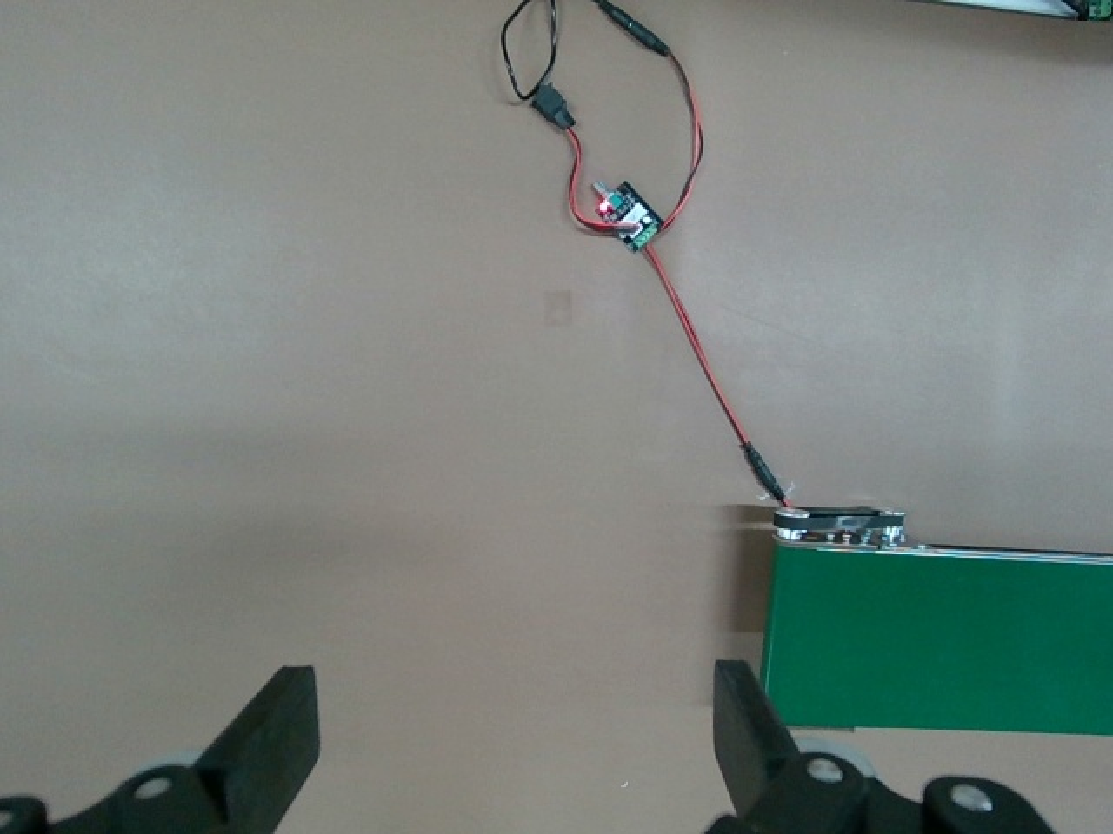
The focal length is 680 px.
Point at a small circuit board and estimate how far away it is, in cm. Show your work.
Location: (623, 207)
Opposite edges: (598, 182), (650, 239)
Span in pixels = √((650 - 598)² + (239 - 182)²) = 77 px
Physical span ≈ 6.4 cm
Depth = focal length · physical span / span in pixels = 680 · 6.4 / 77 = 56.5 cm
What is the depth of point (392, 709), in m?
0.597
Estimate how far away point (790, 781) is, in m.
0.104
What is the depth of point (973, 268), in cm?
58.6
